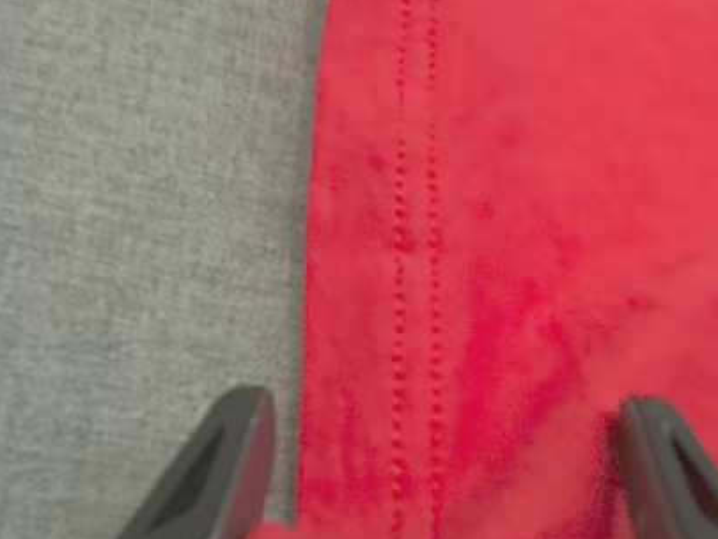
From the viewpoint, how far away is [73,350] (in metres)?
0.11

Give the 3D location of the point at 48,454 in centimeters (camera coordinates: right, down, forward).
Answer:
(-3.6, 2.2, 10.1)

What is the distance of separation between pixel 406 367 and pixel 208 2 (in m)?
0.07

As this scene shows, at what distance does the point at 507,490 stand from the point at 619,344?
29 millimetres

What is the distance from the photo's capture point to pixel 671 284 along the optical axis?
12.8cm

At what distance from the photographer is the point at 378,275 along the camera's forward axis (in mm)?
115

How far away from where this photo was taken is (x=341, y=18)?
13.3cm

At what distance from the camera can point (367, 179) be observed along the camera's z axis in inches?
4.74

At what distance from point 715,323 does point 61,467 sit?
0.09m

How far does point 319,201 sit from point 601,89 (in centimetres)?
6.7

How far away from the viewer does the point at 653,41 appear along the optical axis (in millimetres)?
171

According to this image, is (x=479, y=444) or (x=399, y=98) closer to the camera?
(x=479, y=444)

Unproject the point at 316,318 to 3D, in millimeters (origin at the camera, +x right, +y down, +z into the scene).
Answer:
(-5, 6, 112)

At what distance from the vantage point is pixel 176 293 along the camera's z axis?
0.378ft

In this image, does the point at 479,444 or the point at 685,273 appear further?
the point at 685,273

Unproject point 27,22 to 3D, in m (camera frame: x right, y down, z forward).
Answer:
(-0.047, -0.035, 0.132)

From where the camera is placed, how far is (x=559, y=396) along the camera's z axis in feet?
0.37

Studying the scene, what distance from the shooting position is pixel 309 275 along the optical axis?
0.12 metres
